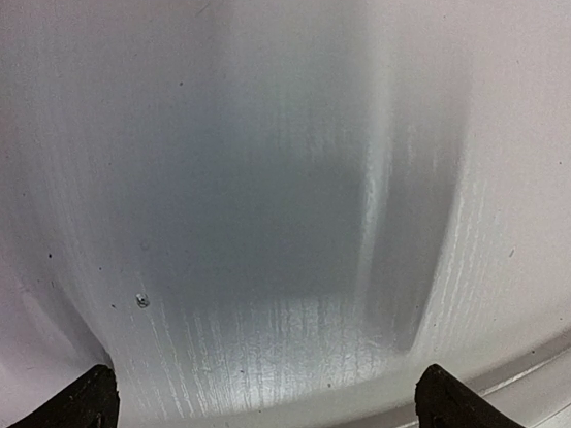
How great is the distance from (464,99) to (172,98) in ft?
0.213

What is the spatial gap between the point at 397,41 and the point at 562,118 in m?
0.060

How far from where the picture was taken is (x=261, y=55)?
0.063 m

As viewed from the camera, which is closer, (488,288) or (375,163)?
(375,163)

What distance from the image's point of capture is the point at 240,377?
9.9 cm

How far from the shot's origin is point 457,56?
68 millimetres

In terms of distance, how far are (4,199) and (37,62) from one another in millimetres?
34

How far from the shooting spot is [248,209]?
0.251 ft

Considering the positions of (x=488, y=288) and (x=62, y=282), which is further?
(x=488, y=288)

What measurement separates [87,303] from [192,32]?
0.236 ft

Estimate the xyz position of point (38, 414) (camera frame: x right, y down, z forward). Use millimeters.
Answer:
(-57, 47, 59)

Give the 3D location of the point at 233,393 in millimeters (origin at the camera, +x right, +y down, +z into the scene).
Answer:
(-16, 58, 102)

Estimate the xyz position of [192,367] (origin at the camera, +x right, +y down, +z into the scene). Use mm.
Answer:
(-27, 46, 95)

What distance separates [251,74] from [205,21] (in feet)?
0.046

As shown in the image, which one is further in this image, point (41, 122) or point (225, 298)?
point (225, 298)

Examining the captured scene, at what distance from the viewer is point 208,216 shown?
0.249 feet

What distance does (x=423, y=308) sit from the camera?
98 mm

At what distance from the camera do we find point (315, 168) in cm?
7.5

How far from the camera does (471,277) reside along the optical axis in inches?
3.78

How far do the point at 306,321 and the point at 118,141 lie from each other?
0.065 m

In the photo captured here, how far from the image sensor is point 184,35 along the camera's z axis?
5.9cm
